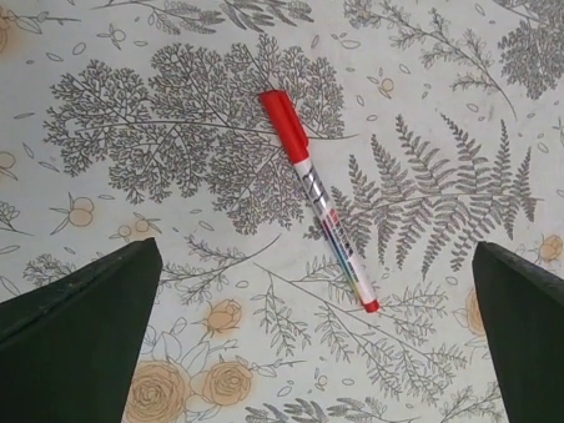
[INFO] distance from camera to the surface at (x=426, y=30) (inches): 12.0
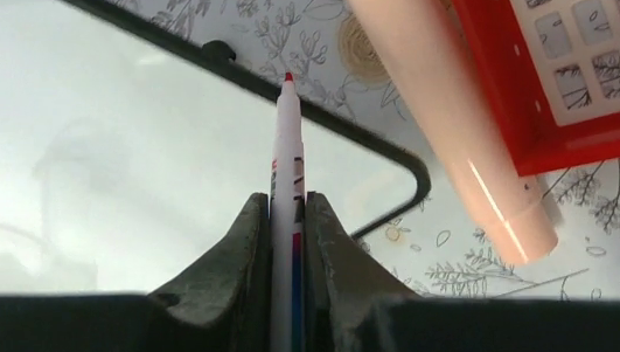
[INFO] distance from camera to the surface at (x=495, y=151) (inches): 8.0
